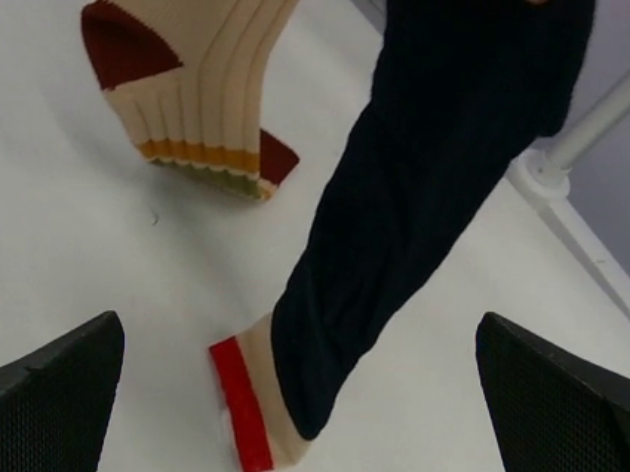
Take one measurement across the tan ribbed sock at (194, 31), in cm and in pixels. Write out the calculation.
Real size ≈ 8.4 cm
Edge pixels: (83, 12), (272, 45)
Size in the image = √((272 - 83)² + (45 - 12)²) = 192 px
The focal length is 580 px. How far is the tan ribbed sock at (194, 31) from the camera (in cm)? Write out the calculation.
Depth = focal length · real size / size in the image = 580 · 8.4 / 192 = 25.4 cm
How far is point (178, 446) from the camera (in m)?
0.28
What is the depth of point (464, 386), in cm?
36.4
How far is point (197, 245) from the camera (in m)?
0.35
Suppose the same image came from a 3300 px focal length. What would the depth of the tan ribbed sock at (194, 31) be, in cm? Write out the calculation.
Depth = focal length · real size / size in the image = 3300 · 8.4 / 192 = 144.4 cm
